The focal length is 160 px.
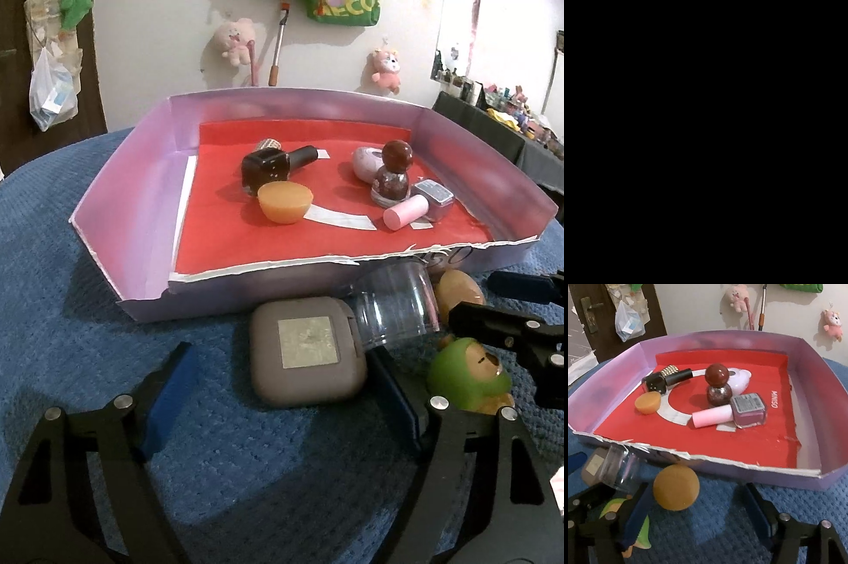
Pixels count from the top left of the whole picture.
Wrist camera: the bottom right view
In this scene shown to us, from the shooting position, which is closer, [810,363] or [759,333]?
[810,363]

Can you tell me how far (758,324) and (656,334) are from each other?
0.845 metres

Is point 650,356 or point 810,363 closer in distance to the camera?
point 810,363

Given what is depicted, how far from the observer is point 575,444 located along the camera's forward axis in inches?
7.36

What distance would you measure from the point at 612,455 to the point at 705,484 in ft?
0.292

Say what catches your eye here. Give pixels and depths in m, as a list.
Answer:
- orange half dome [648, 403]: 0.193 m
- orange ball [676, 487]: 0.105 m

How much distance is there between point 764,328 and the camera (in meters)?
1.022

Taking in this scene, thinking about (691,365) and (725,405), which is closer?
(725,405)

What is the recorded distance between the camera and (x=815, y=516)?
0.089 metres

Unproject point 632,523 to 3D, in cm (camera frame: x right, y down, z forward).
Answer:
(-3.9, 5.0, 6.1)

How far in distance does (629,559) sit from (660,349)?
0.337 metres

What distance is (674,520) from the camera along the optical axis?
0.347 feet

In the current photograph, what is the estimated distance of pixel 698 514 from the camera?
10.8 centimetres

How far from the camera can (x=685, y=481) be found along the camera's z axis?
0.108 m

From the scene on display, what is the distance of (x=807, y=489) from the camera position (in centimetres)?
10.6

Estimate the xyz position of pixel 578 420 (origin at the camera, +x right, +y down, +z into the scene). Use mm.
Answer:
(-190, -13, 174)

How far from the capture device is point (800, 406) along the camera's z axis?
178 millimetres

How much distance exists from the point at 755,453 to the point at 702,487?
56 millimetres
